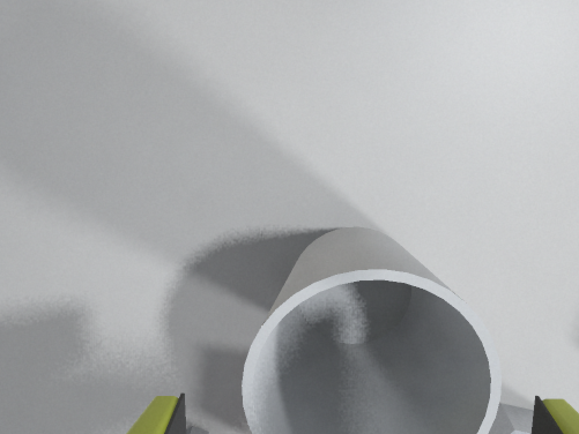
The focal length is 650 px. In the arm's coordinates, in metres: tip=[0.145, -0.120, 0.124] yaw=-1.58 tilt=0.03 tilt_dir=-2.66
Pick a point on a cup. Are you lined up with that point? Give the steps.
Cup: at (369, 372)
Where the gripper would land: (340, 272)
Gap right in the image: about 0.010 m
Gap up in the image: about -0.033 m
Image right, in the arm's axes = (cos(yaw), sin(yaw)) = (cos(-1.58), sin(-1.58)) = (-0.009, -1.000)
Image up, in the arm's axes = (-sin(yaw), cos(yaw)) = (1.000, -0.009)
Move = gap right * image right + gap up * image up = 0.010 * (-0.009, -1.000) + (-0.033) * (1.000, -0.009) = (-0.033, -0.010) m
Target = tip + move = (0.145, -0.120) + (-0.033, -0.010) = (0.112, -0.130) m
Distance to move = sqrt((-0.033)^2 + (-0.010)^2) = 0.034 m
Lined up (within 0.02 m)? 0.034 >= 0.02, so no
